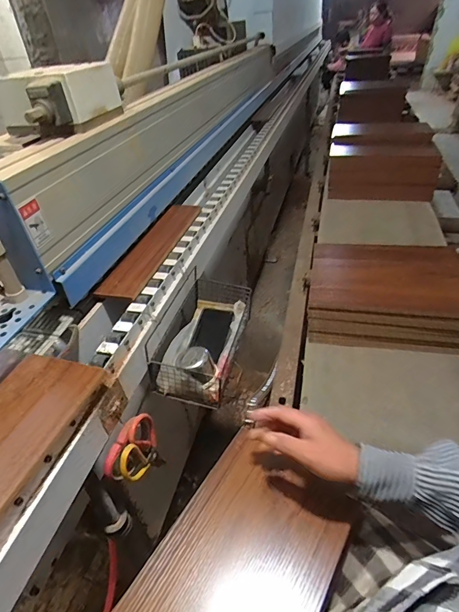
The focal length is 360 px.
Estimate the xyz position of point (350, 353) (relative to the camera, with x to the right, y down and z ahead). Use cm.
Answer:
(28.1, 11.0, 85.0)

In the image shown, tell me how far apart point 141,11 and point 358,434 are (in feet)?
6.11

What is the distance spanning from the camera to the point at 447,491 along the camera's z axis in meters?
0.38

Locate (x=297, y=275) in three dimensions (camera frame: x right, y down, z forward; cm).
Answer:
(23.1, -10.4, 124.0)

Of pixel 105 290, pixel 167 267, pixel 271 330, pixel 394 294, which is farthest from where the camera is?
pixel 271 330

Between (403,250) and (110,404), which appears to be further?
(403,250)

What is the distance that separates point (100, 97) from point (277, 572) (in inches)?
31.25

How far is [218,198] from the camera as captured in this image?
1.03 metres

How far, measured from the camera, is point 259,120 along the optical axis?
171.8cm

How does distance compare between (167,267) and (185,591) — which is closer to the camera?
(185,591)

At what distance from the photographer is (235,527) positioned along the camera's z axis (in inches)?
18.55

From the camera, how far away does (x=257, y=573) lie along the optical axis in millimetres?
441

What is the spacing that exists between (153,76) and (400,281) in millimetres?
1452

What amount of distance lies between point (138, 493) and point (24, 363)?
2.569 feet

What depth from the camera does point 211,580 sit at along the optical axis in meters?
0.43

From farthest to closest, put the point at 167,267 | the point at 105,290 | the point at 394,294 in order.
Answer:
the point at 394,294, the point at 167,267, the point at 105,290

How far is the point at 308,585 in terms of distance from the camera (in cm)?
43.3

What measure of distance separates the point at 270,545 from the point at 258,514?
3.7cm

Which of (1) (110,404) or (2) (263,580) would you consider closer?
(2) (263,580)

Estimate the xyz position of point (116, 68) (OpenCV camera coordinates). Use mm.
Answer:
(-509, -1073, 1644)

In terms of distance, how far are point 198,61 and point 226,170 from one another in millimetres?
461

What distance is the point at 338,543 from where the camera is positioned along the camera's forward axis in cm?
45.6

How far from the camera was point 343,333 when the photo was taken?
0.83 m
